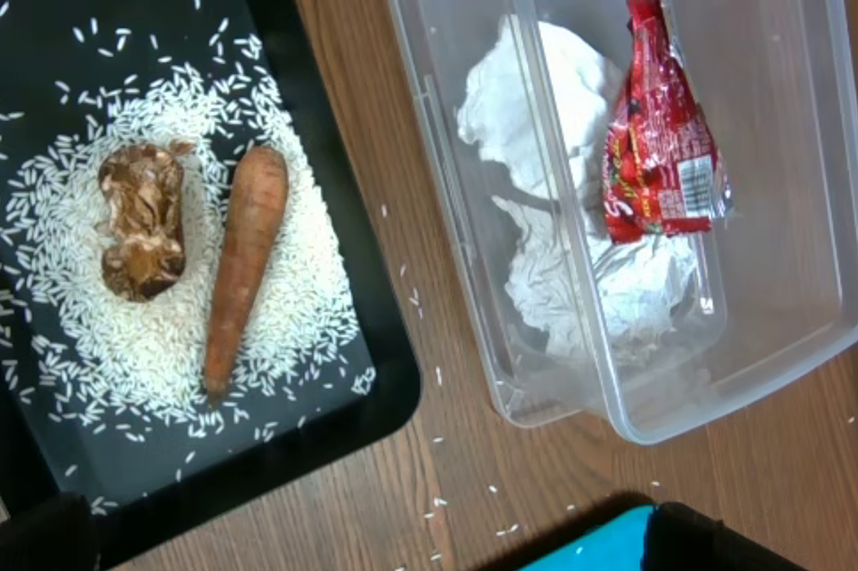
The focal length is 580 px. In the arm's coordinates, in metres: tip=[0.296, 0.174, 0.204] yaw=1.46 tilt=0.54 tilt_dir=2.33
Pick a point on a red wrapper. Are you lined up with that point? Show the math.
Red wrapper: pixel (660, 158)
Spot straight below the gripper: (221, 371)
Offset right in the image ≈ 0.243 m
Offset up in the image ≈ 0.118 m
Image right, in the arm's axes = (cos(yaw), sin(yaw)) = (cos(1.46), sin(1.46)) = (0.111, 0.994)
Image up, in the arm's axes = (-sin(yaw), cos(yaw)) = (-0.994, 0.111)
Move = offset right * image right + offset up * image up = 0.243 * (0.111, 0.994) + 0.118 * (-0.994, 0.111) = (-0.090, 0.255) m
Goal = tip + move = (0.296, 0.174) + (-0.090, 0.255) = (0.206, 0.429) m
Distance to move = sqrt((-0.090)^2 + 0.255^2) = 0.270 m
Lined up (within 0.02 m)? 0.270 >= 0.02, so no
